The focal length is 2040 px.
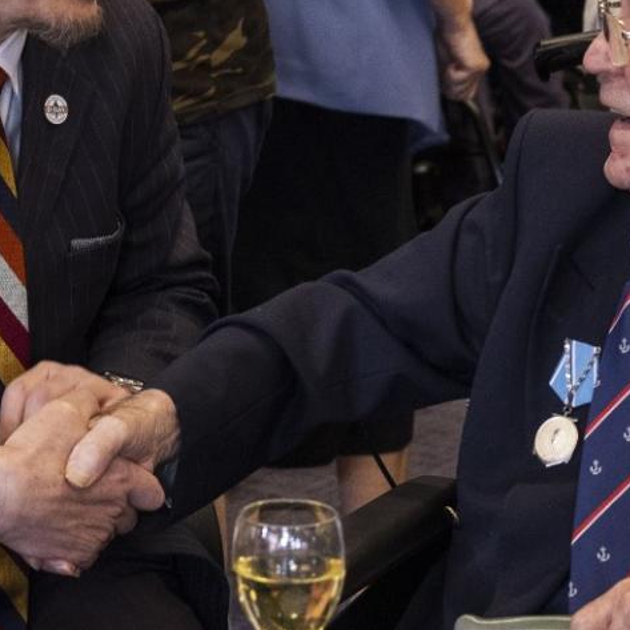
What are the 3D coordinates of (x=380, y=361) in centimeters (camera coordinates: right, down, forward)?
(8, 6, 247)

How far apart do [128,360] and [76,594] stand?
0.30 metres

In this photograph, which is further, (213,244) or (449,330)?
(213,244)

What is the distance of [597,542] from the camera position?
221 cm

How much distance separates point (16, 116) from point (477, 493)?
73 centimetres

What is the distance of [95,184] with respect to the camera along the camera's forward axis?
252 cm

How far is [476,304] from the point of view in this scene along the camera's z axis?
2433 millimetres

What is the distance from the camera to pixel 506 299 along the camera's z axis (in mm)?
2341

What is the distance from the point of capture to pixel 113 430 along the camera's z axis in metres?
2.26

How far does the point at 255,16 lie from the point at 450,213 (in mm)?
761

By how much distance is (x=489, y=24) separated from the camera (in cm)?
592

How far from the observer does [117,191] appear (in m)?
2.60

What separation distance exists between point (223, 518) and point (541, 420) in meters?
1.26

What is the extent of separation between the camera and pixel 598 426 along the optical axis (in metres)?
2.23

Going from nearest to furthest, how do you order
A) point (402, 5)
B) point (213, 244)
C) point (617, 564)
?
point (617, 564)
point (213, 244)
point (402, 5)

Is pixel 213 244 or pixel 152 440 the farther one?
pixel 213 244

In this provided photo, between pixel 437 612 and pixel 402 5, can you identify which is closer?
pixel 437 612

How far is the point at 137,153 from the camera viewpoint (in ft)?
8.63

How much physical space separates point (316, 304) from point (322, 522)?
82 cm

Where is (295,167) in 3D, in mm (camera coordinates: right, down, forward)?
(-37, -272, 3761)

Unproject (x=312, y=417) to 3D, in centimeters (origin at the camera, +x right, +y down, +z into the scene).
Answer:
(0, 12, 246)

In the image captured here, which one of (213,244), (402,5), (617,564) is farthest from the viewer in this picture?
(402,5)

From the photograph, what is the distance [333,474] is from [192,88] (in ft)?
5.42
